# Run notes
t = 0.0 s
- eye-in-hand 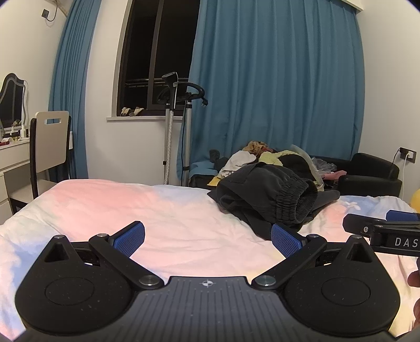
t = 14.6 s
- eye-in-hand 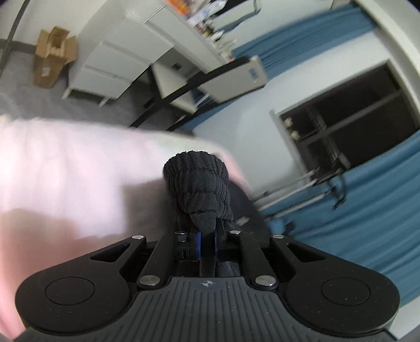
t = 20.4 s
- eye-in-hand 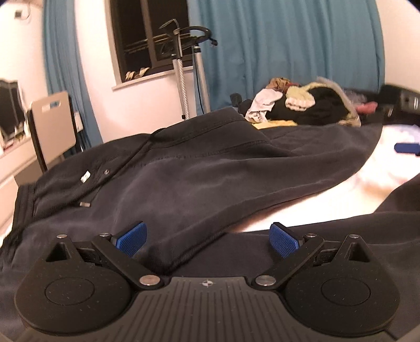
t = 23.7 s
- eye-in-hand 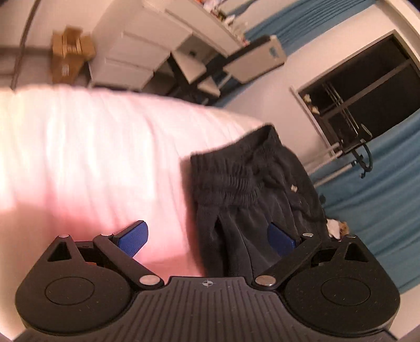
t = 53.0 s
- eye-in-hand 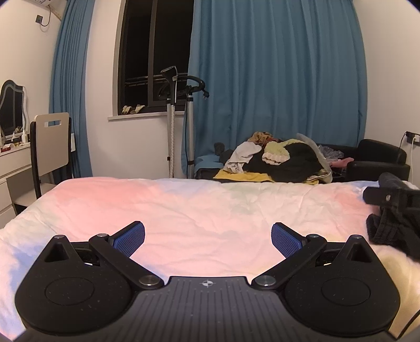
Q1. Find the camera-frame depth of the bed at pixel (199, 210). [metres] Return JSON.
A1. {"result_m": 0.45}

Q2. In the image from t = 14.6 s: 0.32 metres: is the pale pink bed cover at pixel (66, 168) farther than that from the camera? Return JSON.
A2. {"result": false}

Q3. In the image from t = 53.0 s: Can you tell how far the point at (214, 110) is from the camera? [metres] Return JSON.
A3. {"result_m": 1.47}

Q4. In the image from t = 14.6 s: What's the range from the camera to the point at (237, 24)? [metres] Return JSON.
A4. {"result_m": 1.18}

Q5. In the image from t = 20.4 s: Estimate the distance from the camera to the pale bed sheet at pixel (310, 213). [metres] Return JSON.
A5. {"result_m": 0.23}

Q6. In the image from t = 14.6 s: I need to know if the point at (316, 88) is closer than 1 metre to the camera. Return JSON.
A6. {"result": false}

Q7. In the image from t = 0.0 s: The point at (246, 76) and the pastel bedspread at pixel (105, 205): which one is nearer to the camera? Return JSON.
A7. {"result": "pastel bedspread at pixel (105, 205)"}

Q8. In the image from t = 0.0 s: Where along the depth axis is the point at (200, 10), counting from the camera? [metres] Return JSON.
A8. {"result_m": 1.20}

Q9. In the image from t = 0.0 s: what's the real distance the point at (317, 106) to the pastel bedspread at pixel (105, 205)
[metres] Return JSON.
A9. {"result_m": 1.73}

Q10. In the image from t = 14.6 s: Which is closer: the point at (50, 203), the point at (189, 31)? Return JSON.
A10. {"result": "point at (50, 203)"}

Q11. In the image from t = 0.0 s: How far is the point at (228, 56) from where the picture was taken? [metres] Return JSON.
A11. {"result_m": 1.36}

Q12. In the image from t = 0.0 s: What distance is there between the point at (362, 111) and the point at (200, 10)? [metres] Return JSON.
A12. {"result_m": 1.78}

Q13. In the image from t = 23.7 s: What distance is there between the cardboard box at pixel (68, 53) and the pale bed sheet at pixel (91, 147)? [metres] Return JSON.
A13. {"result_m": 0.92}

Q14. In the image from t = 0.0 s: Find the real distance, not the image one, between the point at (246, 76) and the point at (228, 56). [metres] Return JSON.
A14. {"result_m": 0.22}

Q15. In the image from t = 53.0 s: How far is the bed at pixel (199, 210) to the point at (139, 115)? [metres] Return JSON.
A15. {"result_m": 1.37}

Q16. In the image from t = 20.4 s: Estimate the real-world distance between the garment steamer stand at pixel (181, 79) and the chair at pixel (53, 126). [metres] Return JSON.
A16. {"result_m": 0.78}

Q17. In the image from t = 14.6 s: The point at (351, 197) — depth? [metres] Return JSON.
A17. {"result_m": 1.27}

